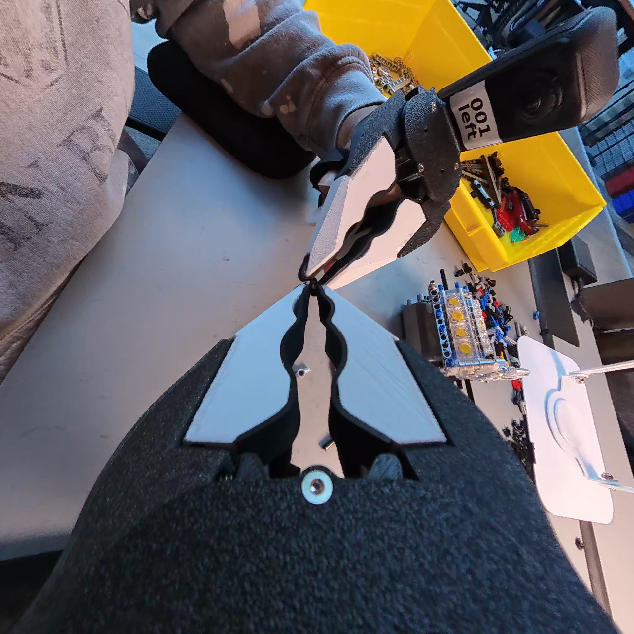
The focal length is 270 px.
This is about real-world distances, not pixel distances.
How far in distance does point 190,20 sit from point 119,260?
0.791 feet

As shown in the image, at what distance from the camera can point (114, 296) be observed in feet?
0.64

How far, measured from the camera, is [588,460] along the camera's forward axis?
1.201 feet

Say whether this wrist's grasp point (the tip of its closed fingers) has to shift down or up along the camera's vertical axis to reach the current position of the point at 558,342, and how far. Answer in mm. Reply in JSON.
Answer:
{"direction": "down", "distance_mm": 58}

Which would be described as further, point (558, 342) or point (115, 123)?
point (558, 342)

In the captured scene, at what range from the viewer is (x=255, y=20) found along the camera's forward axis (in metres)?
0.24

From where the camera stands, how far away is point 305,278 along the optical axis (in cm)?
15.7

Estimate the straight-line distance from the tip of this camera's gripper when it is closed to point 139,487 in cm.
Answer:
11.5

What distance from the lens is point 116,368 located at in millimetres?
182

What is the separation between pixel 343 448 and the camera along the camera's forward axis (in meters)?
0.08

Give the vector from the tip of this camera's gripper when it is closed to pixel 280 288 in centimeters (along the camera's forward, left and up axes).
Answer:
(10.4, 3.5, 1.3)

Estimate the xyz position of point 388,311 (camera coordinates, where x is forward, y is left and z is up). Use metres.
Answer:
(0.307, -0.083, 0.006)

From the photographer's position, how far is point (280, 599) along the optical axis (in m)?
0.04

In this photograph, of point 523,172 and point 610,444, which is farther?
point 523,172

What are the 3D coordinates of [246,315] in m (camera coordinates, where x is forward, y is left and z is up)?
(0.233, 0.062, 0.001)

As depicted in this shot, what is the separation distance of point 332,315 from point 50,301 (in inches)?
7.84

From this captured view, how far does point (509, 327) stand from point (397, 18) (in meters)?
0.53

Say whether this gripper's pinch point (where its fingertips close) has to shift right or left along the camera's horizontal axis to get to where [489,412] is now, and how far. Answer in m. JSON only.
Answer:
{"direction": "right", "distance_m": 0.211}

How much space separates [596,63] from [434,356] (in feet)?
0.71

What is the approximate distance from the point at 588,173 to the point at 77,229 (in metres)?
5.75

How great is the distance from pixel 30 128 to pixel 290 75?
20.3 cm

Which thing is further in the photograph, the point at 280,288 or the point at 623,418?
the point at 623,418

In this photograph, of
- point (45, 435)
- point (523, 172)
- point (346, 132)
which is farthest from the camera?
point (523, 172)

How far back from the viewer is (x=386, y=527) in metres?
0.05

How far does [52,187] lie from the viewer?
0.15 meters

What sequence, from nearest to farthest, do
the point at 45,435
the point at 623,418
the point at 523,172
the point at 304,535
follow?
1. the point at 304,535
2. the point at 45,435
3. the point at 523,172
4. the point at 623,418

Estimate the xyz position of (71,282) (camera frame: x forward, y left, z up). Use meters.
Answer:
(0.186, 0.172, 0.024)
